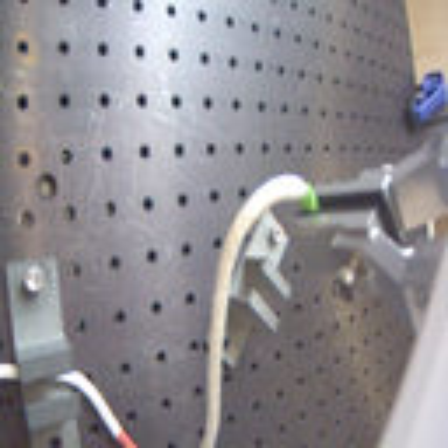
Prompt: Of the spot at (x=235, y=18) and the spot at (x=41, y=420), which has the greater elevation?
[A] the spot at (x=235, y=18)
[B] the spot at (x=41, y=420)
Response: B

